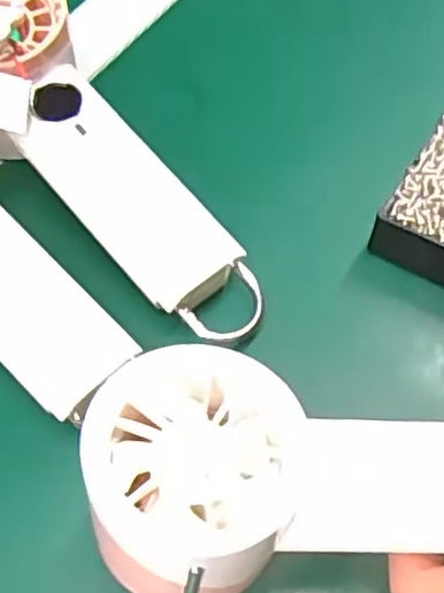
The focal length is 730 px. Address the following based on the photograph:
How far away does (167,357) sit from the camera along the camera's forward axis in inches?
8.33

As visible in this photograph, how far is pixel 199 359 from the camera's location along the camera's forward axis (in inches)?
8.39

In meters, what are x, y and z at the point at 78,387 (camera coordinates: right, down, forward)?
(-0.052, 0.033, 0.261)

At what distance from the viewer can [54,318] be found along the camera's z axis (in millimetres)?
275

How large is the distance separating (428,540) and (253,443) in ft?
0.201

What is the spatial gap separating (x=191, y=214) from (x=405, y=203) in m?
0.085

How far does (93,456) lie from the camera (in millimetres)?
197

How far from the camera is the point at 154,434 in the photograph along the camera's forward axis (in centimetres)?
20.5

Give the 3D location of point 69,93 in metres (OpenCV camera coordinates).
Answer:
(-0.064, -0.083, 0.309)

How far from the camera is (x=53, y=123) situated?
0.987 feet

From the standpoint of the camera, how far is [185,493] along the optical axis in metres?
0.199

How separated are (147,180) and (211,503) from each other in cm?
14.8

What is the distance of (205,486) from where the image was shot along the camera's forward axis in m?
0.202

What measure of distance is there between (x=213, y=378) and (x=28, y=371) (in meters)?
0.087

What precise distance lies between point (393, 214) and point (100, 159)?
120mm

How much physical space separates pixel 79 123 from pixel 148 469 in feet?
0.528

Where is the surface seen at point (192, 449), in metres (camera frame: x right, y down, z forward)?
(-0.009, 0.045, 0.207)

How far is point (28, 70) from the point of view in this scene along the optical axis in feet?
0.970
